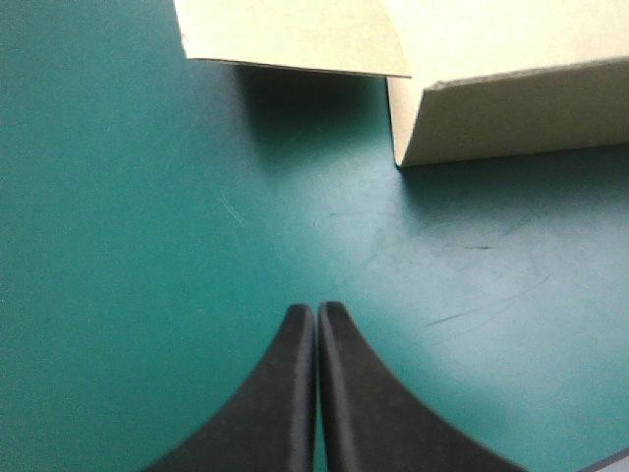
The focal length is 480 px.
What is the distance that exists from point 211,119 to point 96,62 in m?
0.065

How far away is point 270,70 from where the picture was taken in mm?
222

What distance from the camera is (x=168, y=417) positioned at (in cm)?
19.3

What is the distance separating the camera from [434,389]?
0.184 m

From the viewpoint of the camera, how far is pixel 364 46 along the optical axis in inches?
6.54

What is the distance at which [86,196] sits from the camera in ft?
0.715

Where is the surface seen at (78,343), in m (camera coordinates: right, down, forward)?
(-0.096, 0.055, 0.204)

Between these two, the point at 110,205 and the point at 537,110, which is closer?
the point at 537,110

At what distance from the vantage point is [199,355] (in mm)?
197

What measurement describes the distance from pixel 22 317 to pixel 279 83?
0.150 meters

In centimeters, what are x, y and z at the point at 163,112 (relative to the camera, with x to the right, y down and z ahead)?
(-6.7, -4.5, 22.3)

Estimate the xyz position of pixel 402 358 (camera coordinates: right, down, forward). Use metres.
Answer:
(0.035, 0.057, 0.187)

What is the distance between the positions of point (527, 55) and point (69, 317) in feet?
0.645

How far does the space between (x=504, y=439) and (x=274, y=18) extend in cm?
17.0

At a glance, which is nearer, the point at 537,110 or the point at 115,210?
the point at 537,110

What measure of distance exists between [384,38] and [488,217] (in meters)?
0.082

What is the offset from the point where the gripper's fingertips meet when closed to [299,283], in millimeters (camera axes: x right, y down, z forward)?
(-6, -2, 79)

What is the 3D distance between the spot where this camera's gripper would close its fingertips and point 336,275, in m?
0.078

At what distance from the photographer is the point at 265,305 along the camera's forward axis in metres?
0.198

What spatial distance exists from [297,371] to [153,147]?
6.35 inches

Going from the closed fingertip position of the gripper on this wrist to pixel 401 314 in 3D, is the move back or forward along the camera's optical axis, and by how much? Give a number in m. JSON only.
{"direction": "forward", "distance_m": 0.071}

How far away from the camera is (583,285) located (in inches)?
7.31

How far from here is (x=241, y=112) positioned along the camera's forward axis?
8.61 inches

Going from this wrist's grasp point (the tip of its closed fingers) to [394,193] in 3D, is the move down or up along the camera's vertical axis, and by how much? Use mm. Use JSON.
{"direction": "up", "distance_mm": 39}
